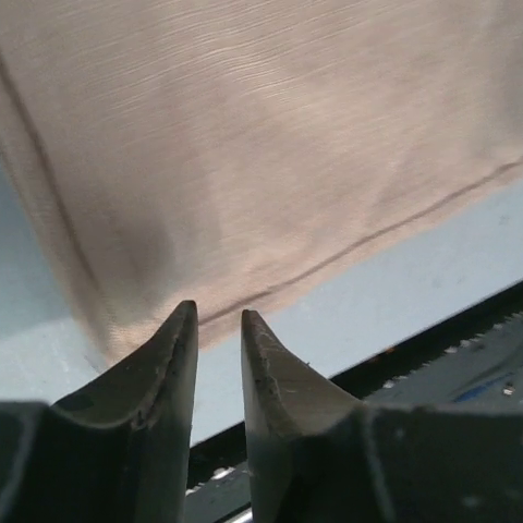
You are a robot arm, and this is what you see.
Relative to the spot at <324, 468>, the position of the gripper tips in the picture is higher.
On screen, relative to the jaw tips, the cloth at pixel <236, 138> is higher.
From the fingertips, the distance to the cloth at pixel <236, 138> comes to 0.057 meters.
